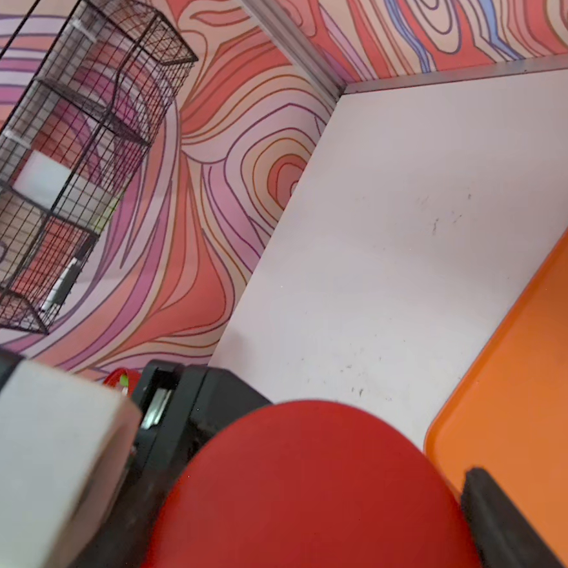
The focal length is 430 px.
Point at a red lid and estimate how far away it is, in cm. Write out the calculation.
Location: (305, 530)
Endpoints: (157, 517), (463, 517)
Apparent span = 463 − 157 = 306 px
Real span ≈ 5.7 cm
Depth = focal length × real span ÷ apparent span = 430 × 5.7 ÷ 306 = 8.0 cm
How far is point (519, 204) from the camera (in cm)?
46.9
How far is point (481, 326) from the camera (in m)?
0.438
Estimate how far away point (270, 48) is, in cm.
76.9
